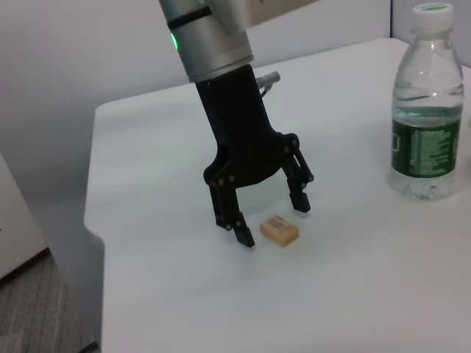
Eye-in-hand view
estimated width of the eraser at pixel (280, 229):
2.4 centimeters
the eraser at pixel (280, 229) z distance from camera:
42.1 centimeters
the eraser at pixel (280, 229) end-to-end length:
3.5 centimeters
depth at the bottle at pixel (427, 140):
41.3 centimeters
